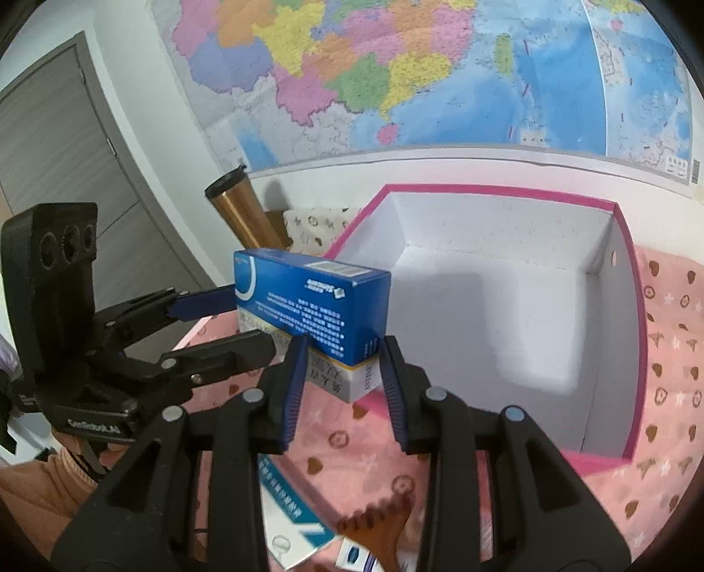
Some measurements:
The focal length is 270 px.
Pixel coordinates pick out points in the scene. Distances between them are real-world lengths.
The segment joining the spot at column 322, row 99 and the spot at column 176, row 230 has a length of 119.7 cm.
As the crow flies, the spot at column 294, row 84 to the spot at column 408, row 102 is 18.3 cm.
In the depth comparison of the spot at column 408, row 102 and the spot at column 294, row 84, the closer one is the spot at column 408, row 102.
